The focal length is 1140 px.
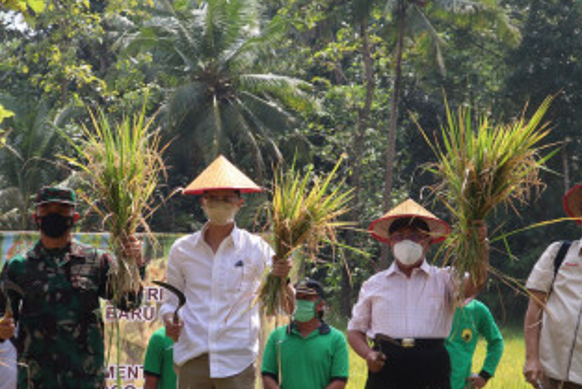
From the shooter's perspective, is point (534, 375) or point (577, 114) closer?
point (534, 375)

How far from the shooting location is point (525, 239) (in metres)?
27.6

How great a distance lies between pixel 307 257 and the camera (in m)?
5.11

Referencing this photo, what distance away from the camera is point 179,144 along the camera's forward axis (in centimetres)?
2726

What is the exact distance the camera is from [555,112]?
26554 millimetres

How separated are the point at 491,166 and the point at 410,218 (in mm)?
1048

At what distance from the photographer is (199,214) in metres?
30.3

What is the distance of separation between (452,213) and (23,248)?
465cm

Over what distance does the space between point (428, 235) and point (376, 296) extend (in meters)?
0.40

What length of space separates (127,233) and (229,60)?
69.4 ft

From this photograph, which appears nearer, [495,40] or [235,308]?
[235,308]

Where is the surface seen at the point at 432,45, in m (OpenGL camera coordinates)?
(3.25, 3.42, -26.36)

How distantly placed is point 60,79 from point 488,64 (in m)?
10.8

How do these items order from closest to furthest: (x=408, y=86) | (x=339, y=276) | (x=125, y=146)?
(x=125, y=146)
(x=339, y=276)
(x=408, y=86)

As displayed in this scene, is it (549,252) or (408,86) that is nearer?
(549,252)

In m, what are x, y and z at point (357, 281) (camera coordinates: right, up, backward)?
(1.58, -2.07, -26.97)

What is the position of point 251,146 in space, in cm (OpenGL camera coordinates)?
(-89, 110, -2590)

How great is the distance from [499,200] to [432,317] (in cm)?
101

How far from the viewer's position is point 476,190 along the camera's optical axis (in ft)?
15.2

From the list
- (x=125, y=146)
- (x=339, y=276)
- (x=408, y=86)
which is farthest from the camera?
(x=408, y=86)

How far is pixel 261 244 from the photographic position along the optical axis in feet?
17.5

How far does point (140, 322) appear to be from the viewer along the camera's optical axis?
29.7 ft

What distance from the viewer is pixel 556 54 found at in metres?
26.5
